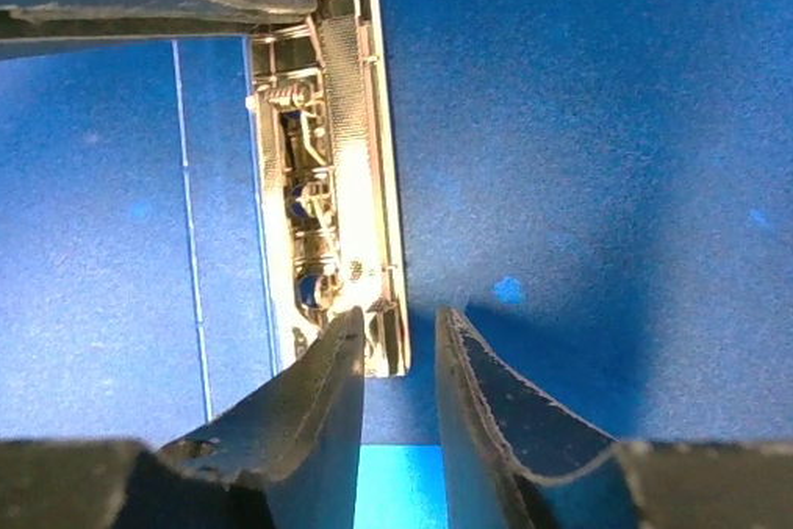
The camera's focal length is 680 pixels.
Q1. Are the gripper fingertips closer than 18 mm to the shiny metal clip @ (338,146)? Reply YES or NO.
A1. NO

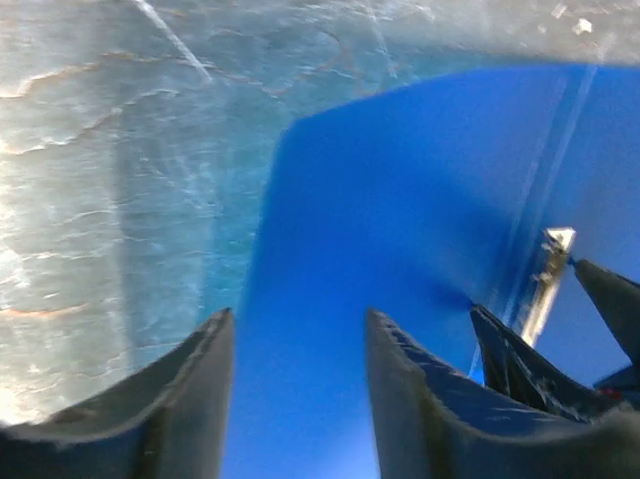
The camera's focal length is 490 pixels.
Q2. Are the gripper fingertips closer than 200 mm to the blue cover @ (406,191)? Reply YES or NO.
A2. YES

